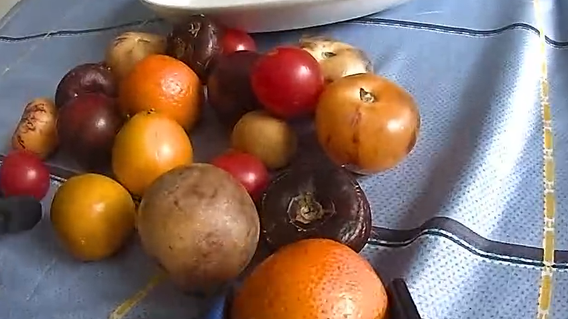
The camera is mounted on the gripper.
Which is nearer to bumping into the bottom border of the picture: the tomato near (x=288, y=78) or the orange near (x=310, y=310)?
the orange
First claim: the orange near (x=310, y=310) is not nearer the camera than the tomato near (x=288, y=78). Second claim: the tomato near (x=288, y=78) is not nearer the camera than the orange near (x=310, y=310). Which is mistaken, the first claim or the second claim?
the first claim
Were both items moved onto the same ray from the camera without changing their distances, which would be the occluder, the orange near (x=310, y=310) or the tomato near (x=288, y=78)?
the orange
